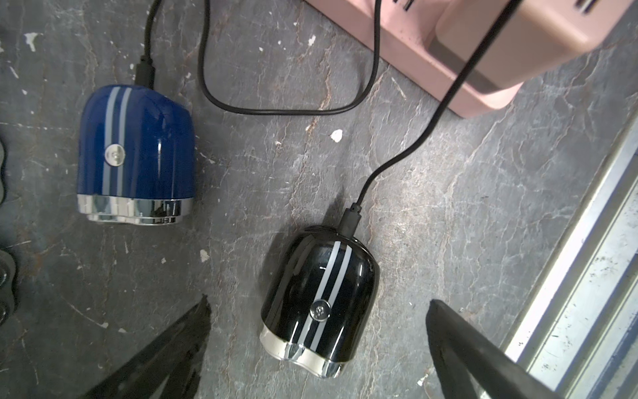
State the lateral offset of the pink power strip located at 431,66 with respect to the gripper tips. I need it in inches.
Should be 2.2 inches to the right.

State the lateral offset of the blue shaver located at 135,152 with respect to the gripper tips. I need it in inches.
Should be 3.5 inches to the left.

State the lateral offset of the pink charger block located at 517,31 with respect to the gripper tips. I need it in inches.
Should be 2.5 inches to the right.

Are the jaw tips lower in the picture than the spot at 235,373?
No.

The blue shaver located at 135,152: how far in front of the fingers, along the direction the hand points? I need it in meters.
About 0.044 meters.

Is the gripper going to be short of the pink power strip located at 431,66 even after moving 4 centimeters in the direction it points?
yes

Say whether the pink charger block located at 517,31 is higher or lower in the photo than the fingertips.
The pink charger block located at 517,31 is higher in the photo.

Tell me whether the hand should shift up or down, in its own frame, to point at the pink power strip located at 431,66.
It's up in the gripper's frame.

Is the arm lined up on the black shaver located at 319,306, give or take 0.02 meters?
yes

